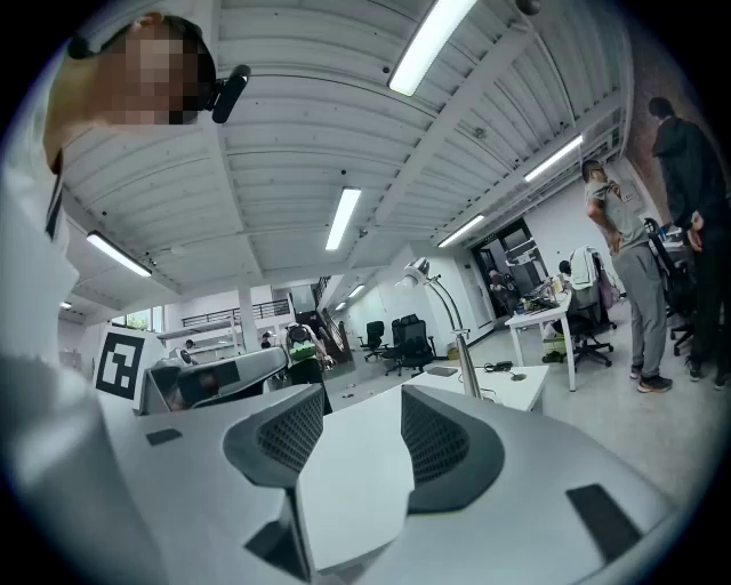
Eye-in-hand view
(1) The point at (x=426, y=207) vs the point at (x=431, y=377): is the first one nearer the camera?
Solution: no
(2) The point at (x=412, y=233) vs the point at (x=280, y=208): is the first one nearer the camera?
Solution: no
(3) The point at (x=359, y=213) vs the point at (x=408, y=216): is the first one nearer the camera?
Solution: yes
(4) The point at (x=247, y=171) — depth?
Solution: 1.37 meters
